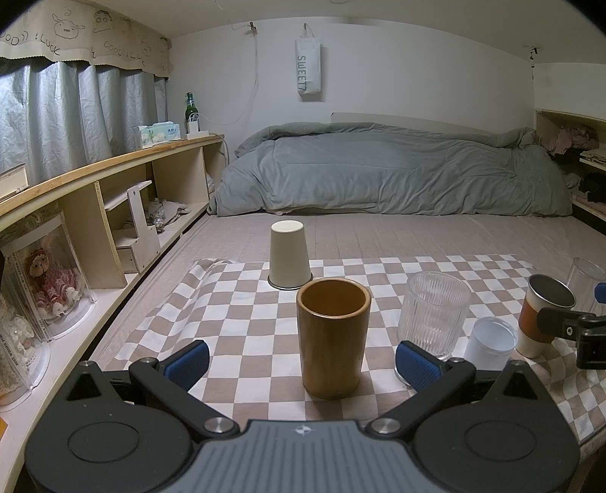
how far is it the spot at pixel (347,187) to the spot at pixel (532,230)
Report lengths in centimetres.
85.1
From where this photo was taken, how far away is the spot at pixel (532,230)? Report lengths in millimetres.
920
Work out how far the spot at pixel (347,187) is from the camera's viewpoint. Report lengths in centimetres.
107.1
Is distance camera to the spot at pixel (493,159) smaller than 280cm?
Yes
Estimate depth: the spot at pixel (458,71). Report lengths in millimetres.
1106
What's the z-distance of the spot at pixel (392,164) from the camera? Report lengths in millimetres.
1099
